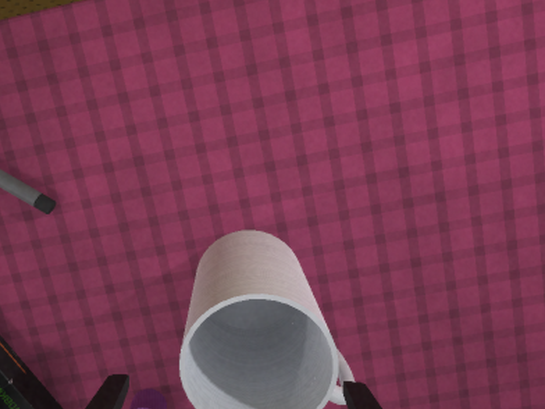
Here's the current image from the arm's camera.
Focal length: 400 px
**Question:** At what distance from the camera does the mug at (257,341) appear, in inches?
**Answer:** It's 12.9 inches away.

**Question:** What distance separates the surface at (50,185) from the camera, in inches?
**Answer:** Estimated at 11.8 inches.

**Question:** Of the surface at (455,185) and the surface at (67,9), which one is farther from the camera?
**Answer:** The farther one is the surface at (455,185).

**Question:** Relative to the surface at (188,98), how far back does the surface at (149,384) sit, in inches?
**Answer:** 2.2 inches, approximately.

